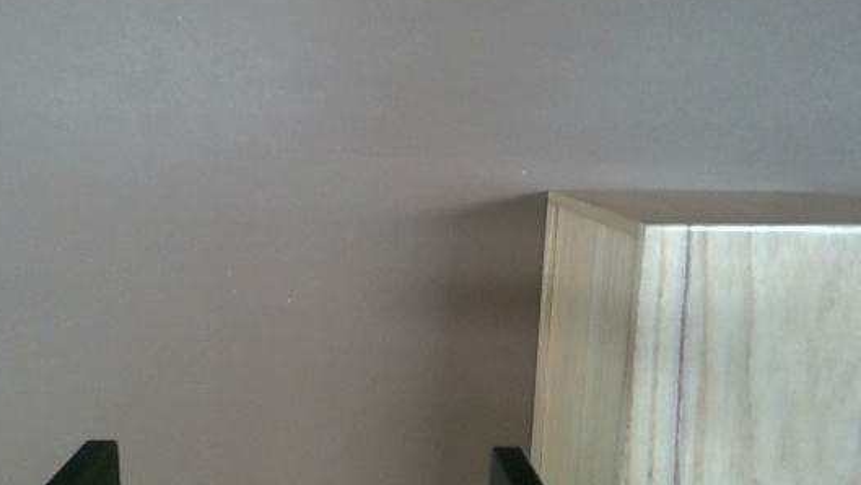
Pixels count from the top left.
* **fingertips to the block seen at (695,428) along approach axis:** 25 cm.
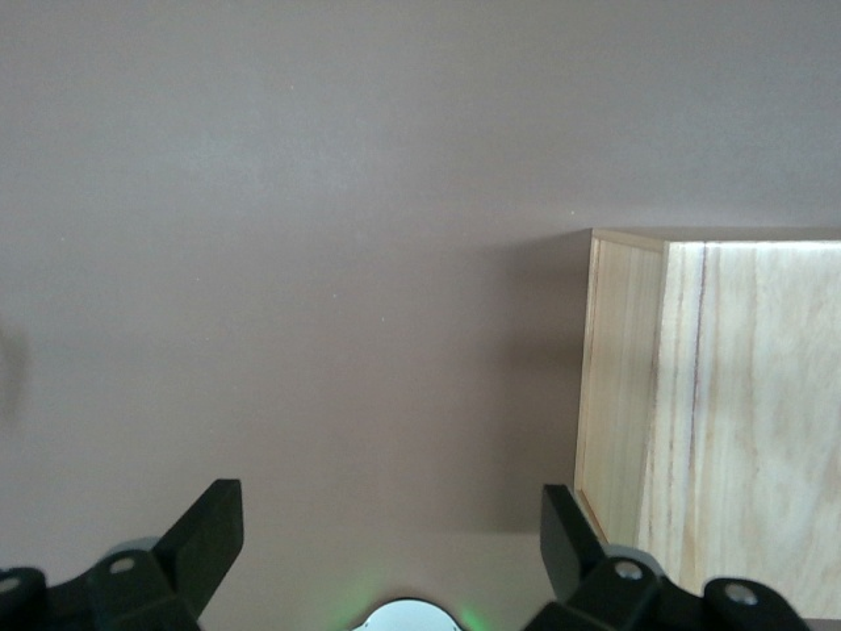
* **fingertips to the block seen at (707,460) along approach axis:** 26 cm.
